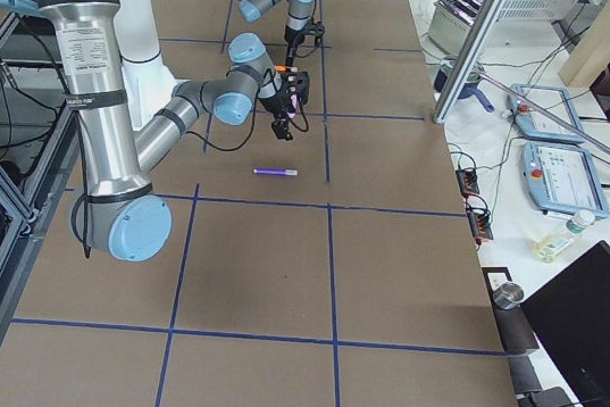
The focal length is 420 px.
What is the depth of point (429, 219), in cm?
121.5
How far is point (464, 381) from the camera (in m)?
0.96
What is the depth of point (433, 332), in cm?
102.3
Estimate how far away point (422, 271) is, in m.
1.12
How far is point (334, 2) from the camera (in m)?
1.89
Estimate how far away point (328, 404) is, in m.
0.93
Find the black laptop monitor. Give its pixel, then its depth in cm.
(571, 315), 85.6 cm
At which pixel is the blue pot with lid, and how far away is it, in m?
(470, 89), 1.605 m
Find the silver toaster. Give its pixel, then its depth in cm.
(452, 16), 173.9 cm
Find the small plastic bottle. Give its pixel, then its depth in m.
(548, 248), 1.211 m
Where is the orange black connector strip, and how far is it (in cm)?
(479, 219), 128.8 cm
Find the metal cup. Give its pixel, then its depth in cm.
(507, 295), 109.4 cm
